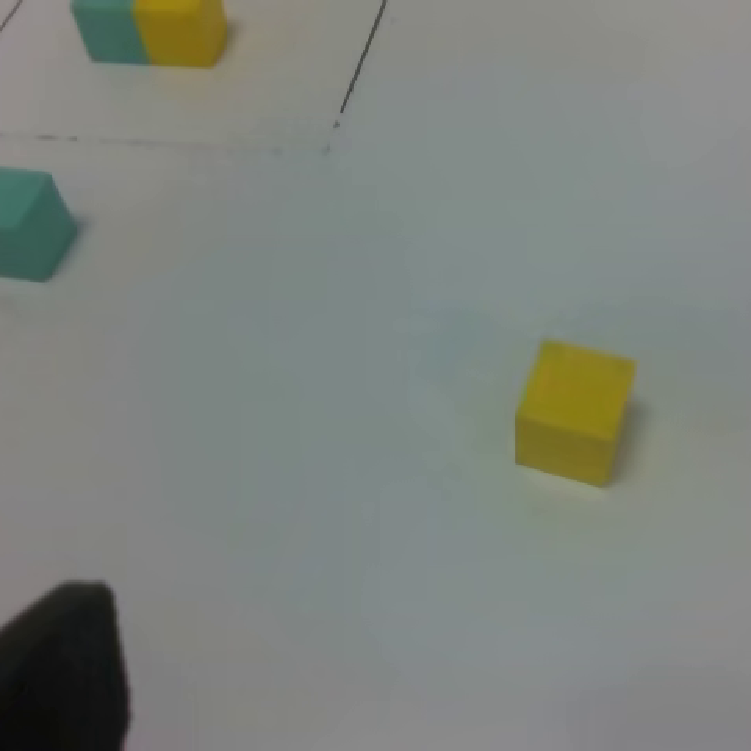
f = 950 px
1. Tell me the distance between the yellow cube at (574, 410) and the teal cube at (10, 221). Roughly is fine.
11 inches
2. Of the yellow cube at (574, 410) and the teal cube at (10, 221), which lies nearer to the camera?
the yellow cube
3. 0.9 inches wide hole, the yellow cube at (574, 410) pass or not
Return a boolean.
false
